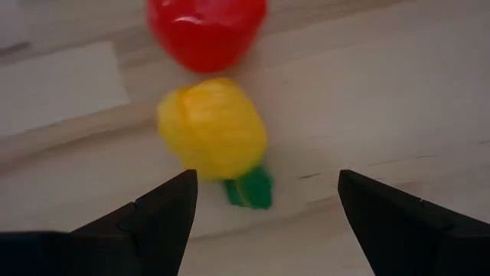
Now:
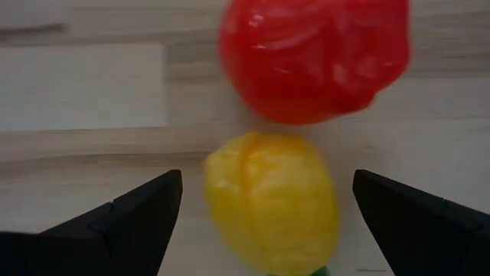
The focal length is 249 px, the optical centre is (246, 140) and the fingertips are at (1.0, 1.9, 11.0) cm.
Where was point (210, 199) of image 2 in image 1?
[166, 132]
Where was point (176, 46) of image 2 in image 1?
[121, 40]
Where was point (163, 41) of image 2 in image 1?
[109, 39]
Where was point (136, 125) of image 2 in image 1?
[104, 106]
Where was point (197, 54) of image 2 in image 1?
[138, 43]
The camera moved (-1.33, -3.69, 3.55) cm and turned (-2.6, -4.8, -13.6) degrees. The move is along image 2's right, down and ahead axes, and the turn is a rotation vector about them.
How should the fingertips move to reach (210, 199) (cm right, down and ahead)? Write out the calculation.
In image 1: (166, 132)
Lens distortion: small
With the camera's turn undone = (166, 132) rotated by (2.6, 4.8, 13.6) degrees = (193, 105)
Shift in y = 105 - 199 = -94 px
Pixels from centre = 105 - 140 = -35 px
Depth = (focal length * move down - pixels from centre * move ahead) / shift = (249 * (-3.69) - (-35) * 3.55) / (-94) = (-918.81 - (-124.25)) / (-94) = -794.56 / (-94) = 8.5 cm
Right of the camera = (x - centre x) * depth / focal length = (210 - 246) * 8.5 / 249 = -1.2 cm
Down from the camera = (y - centre y) * depth / focal length = (199 - 140) * 8.5 / 249 = 2.0 cm
Offset = (right, down, depth) - fingertips = (-1.2, 2.0, 8.5) - (1.0, 1.9, 11.0) = (-2.2, 0.1, -2.5) cm
If I closed now, would that point be between the fingertips? maybe
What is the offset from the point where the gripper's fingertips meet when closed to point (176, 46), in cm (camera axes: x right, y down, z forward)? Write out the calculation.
In image 1: (121, 40)
Lens distortion: small
With the camera's turn undone = (121, 40) rotated by (2.6, 4.8, 13.6) degrees = (171, 6)
Shift in y = 6 - 46 = -40 px
Pixels from centre = 6 - 140 = -134 px
Depth = (focal length * move down - pixels from centre * move ahead) / shift = (249 * (-3.69) - (-134) * 3.55) / (-40) = (-918.81 - (-475.7)) / (-40) = -443.11 / (-40) = 11.1 cm
Right of the camera = (x - centre x) * depth / focal length = (176 - 246) * 11.1 / 249 = -3.1 cm
Down from the camera = (y - centre y) * depth / focal length = (46 - 140) * 11.1 / 249 = -4.2 cm
Offset = (right, down, depth) - fingertips = (-3.1, -4.2, 11.1) - (1.0, 1.9, 11.0) = (-4.1, -6.1, 0.1) cm
If I closed now, would that point be between the fingertips? no
